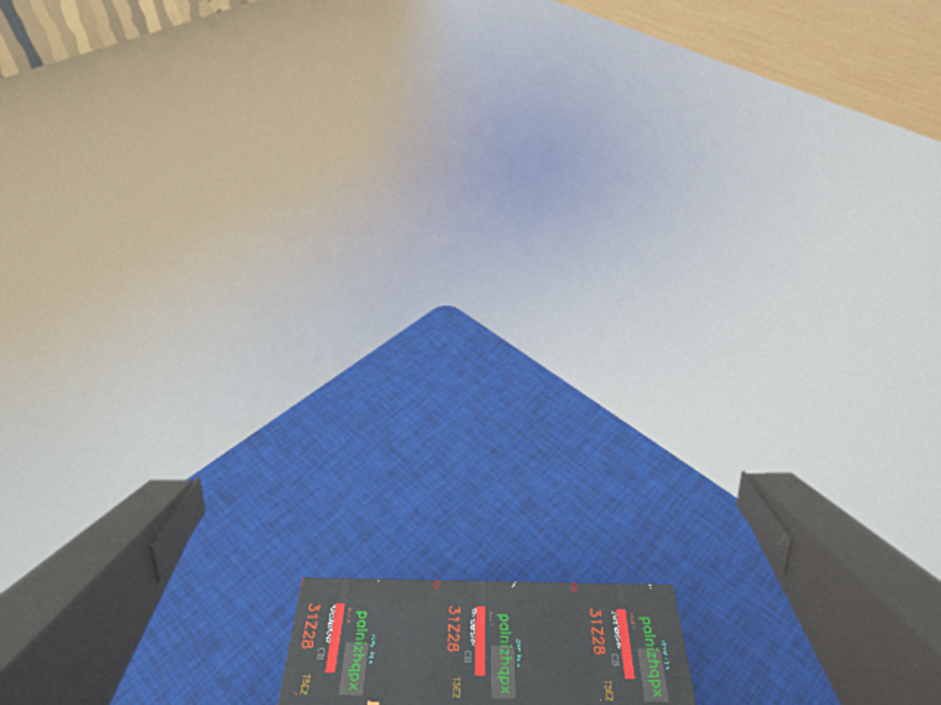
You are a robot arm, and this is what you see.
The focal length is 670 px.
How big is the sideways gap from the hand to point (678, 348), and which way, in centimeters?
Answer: 16.1 centimeters right, approximately.
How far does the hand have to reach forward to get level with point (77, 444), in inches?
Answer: 12.1 inches from the fingertips.
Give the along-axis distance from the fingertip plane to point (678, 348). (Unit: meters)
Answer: 0.386 meters forward.
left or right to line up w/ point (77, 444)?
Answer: Point (77, 444)? left.
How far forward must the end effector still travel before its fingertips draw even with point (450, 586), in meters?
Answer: Point (450, 586): 0.156 meters.
